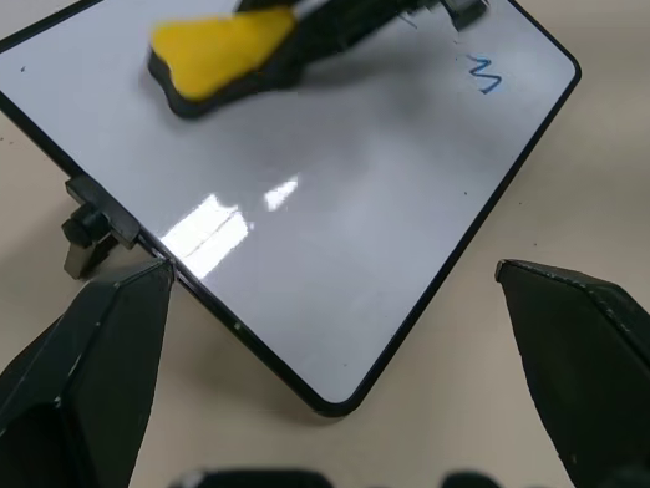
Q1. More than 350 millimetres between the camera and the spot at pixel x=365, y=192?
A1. no

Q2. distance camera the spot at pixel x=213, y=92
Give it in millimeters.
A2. That's 202 millimetres.

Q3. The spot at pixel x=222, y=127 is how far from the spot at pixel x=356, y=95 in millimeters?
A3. I'd say 72 millimetres.

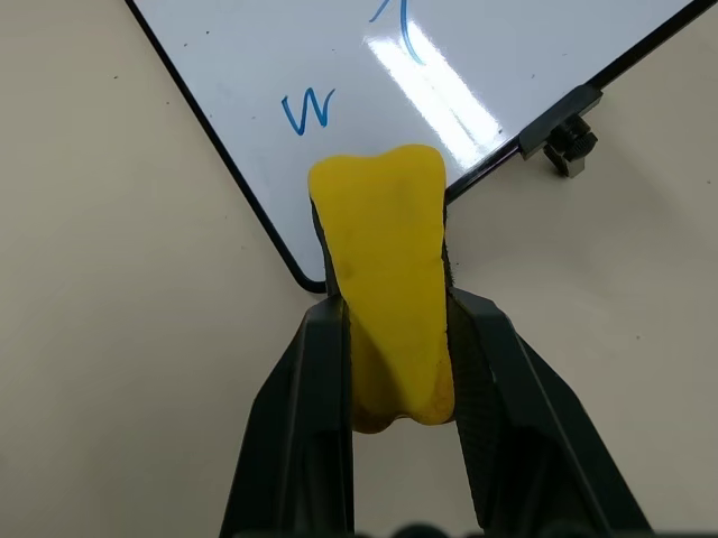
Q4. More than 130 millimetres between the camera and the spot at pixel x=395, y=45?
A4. yes

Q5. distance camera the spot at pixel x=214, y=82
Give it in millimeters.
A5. That's 223 millimetres.

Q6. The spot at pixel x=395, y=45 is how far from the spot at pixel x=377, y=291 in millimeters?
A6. I'd say 143 millimetres.

